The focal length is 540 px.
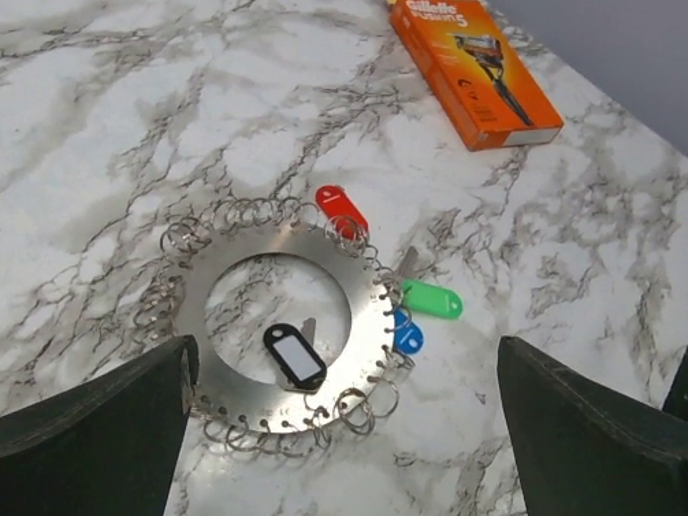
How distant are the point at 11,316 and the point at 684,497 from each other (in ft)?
1.014

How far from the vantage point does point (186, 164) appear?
370 mm

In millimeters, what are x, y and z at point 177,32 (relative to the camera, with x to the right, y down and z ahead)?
(-133, -180, 440)

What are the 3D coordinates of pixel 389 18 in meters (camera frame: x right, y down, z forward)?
(0.045, -0.237, 0.539)

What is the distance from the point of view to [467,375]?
1.110ft

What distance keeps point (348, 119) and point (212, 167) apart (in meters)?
0.125

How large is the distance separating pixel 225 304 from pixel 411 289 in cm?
12.0

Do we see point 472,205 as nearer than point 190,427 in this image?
No

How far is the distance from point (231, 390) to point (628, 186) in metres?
0.419

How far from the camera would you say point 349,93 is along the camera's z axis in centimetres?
45.8

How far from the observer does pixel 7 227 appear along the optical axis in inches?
12.20

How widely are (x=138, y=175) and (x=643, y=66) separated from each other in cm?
54.7

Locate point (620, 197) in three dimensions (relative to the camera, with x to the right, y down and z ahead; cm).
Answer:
(25.8, -5.6, 48.8)

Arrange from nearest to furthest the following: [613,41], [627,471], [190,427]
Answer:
[627,471], [190,427], [613,41]

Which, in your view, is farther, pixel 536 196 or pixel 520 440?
pixel 536 196

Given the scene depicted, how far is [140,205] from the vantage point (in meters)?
0.342

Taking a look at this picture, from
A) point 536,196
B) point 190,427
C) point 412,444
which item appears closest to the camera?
point 190,427

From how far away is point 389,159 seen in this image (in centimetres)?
42.8

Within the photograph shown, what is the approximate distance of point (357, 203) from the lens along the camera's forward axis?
39.3 cm

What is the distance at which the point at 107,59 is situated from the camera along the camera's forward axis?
403 millimetres

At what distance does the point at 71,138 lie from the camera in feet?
1.167

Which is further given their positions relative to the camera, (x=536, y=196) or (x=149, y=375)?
(x=536, y=196)

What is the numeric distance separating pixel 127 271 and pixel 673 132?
600mm
